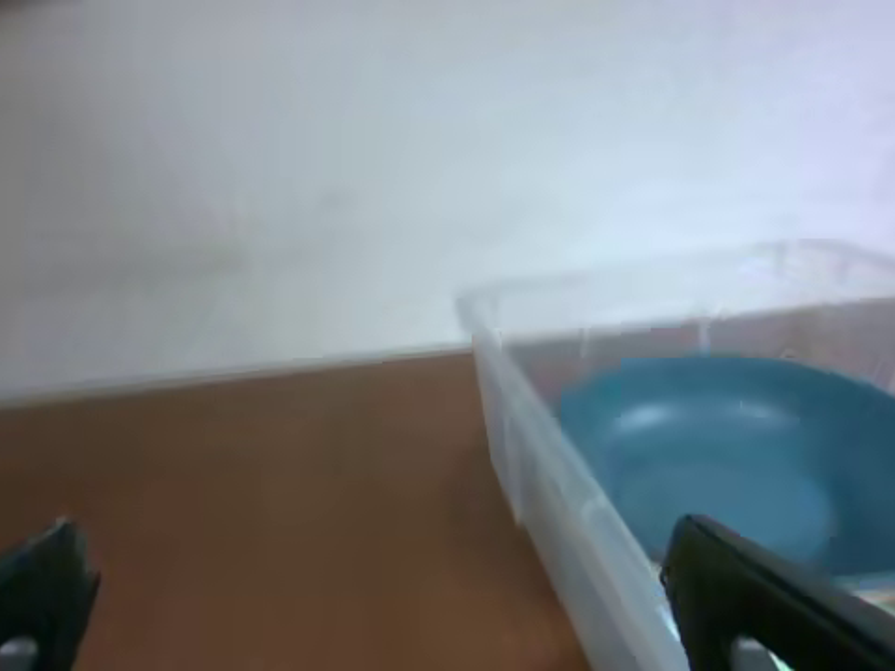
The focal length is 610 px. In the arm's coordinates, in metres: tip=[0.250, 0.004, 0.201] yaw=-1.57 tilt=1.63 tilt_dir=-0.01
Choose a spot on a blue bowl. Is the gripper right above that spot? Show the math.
Blue bowl: pixel (761, 444)
Going straight down, the gripper lands: below the picture
Offset right in the picture ~ 0.227 m
Offset up in the picture ~ 0.258 m
Picture right, in the arm's axes = (cos(yaw), sin(yaw)) = (cos(-1.57), sin(-1.57)) = (0.001, -1.000)
Picture up, in the arm's axes = (-sin(yaw), cos(yaw)) = (1.000, 0.001)
Move = offset right * picture right + offset up * picture up = 0.227 * (0.001, -1.000) + 0.258 * (1.000, 0.001) = (0.258, -0.227) m
Target = tip + move = (0.250, 0.004) + (0.258, -0.227) = (0.508, -0.223) m
Distance to move = sqrt(0.258**2 + (-0.227)**2) = 0.344 m
Lined up (within 0.02 m)? 0.344 >= 0.02, so no
